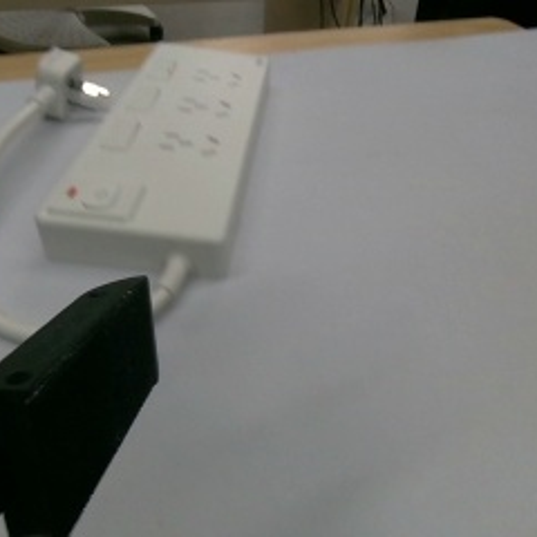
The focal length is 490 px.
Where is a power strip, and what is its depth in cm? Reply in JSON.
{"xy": [142, 206], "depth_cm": 23.1}
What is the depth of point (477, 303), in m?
0.248
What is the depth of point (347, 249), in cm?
26.5
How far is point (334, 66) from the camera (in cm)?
43.6
